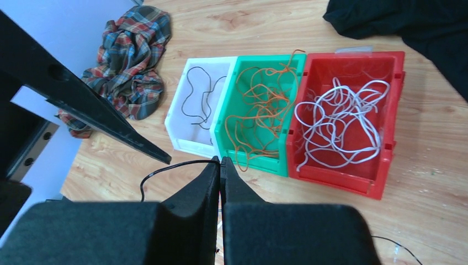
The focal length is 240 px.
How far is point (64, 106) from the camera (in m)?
0.129
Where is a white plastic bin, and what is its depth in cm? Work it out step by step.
Position in the image: (202, 148)
Edges: (189, 152), (206, 58)
Span in the image = sqrt((206 - 189)^2 + (152 - 58)^2) = 96 px
True span: about 18.4 cm
Depth = focal length * true span / span in the image = 240 * 18.4 / 96 = 46.0 cm
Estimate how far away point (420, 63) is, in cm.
34.2
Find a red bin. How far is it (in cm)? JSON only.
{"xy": [358, 68], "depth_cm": 32.9}
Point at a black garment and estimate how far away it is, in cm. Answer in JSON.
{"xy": [429, 21], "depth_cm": 31.1}
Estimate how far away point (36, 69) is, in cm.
11.4
